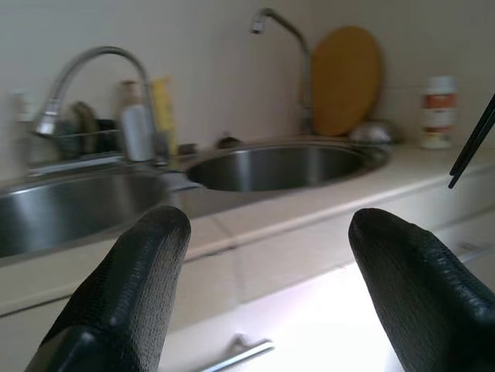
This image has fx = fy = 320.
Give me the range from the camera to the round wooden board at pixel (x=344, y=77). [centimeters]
roughly 79.6 centimeters
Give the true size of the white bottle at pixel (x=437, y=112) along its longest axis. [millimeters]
roughly 134 millimeters
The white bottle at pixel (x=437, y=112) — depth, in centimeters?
roughly 58.8 centimeters
